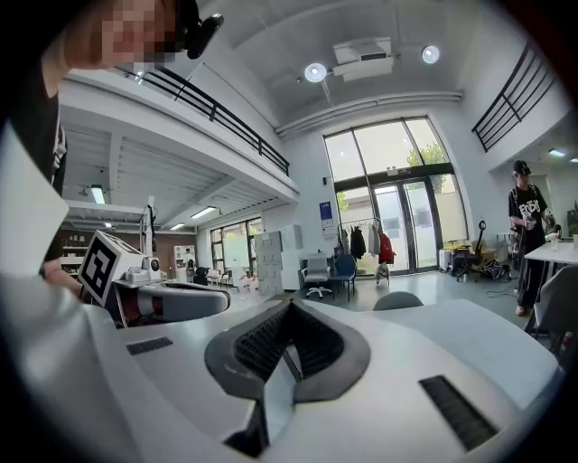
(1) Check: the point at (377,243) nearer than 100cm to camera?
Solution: No
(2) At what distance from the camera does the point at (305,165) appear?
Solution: 383cm
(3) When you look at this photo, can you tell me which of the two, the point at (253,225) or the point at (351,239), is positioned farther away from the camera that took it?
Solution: The point at (253,225)
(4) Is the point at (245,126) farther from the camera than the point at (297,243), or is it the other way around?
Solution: The point at (297,243)
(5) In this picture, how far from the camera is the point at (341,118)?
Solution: 338cm
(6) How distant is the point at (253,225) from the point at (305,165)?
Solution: 270cm
